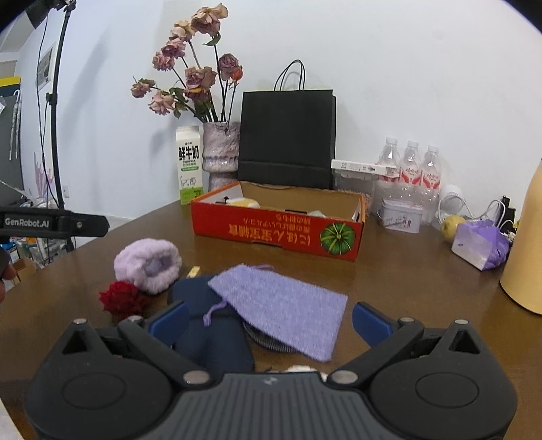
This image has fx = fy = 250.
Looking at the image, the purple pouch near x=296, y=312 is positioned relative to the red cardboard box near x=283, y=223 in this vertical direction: down.
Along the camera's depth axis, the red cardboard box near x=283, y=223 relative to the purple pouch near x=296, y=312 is farther.
